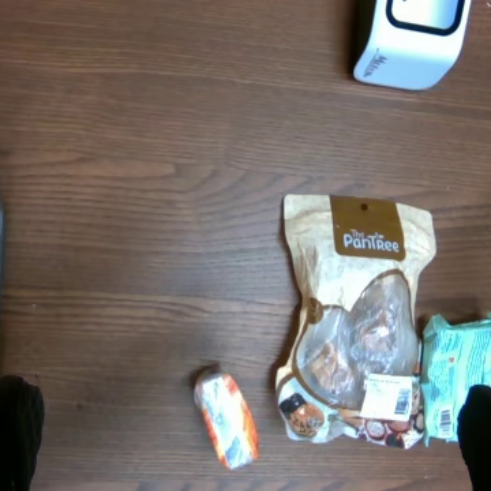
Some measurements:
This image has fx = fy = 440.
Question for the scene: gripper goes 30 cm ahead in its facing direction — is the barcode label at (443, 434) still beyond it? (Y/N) N
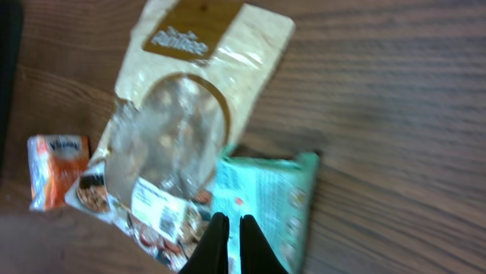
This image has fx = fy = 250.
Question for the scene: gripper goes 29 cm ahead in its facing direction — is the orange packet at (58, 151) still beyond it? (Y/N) N
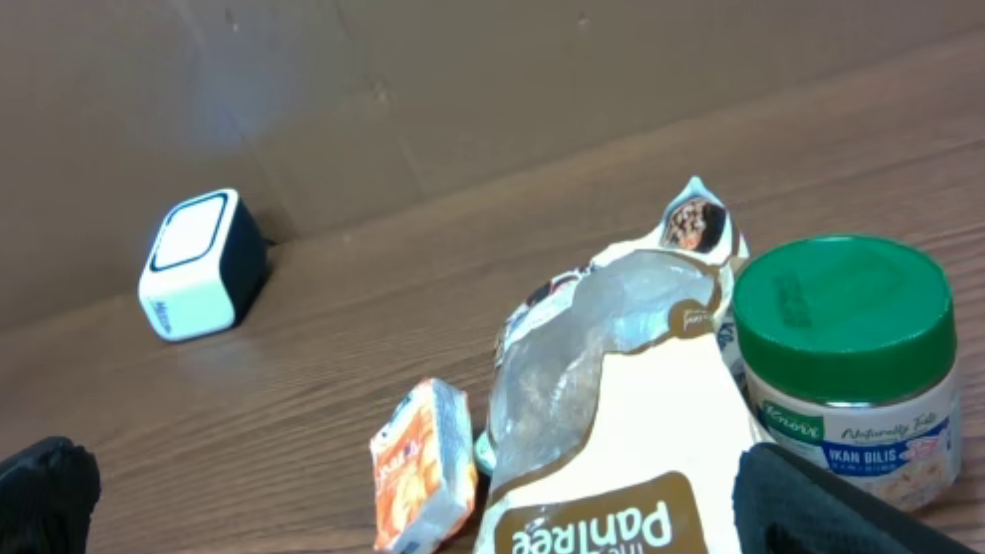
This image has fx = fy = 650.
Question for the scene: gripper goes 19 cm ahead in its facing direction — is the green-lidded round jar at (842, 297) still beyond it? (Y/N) N
